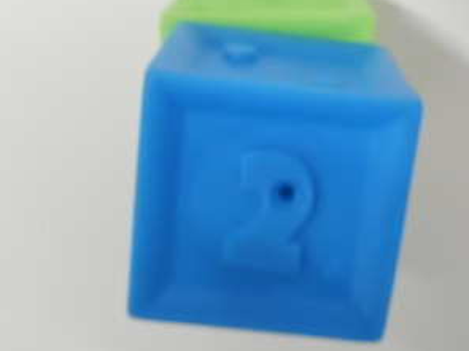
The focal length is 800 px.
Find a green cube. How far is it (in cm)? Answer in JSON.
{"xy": [333, 11], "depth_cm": 20.3}
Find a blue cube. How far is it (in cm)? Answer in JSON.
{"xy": [280, 135], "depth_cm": 15.7}
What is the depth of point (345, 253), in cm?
16.3
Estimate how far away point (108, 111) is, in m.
0.259
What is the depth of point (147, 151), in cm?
15.4
